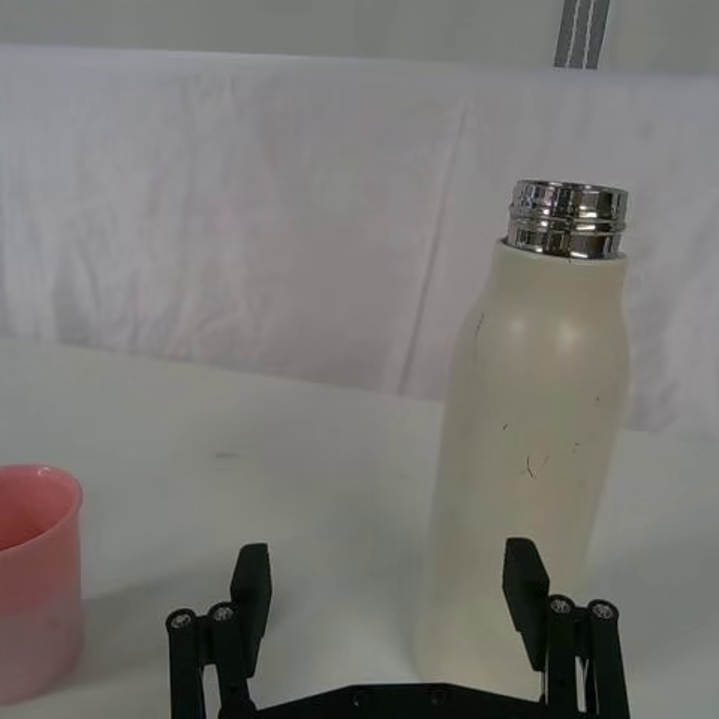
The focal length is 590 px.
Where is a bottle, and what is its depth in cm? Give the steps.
Location: (541, 355)
Endpoints: (443, 424), (612, 449)
Apparent span = sqrt((612 - 443)^2 + (449 - 424)^2) = 171 px
True span ≈ 6.5 cm
Distance from the camera = focal length * true span / apparent span = 590 * 6.5 / 171 = 22.4 cm
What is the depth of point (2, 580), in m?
0.224
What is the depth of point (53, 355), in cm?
62.4
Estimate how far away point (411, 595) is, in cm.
32.9
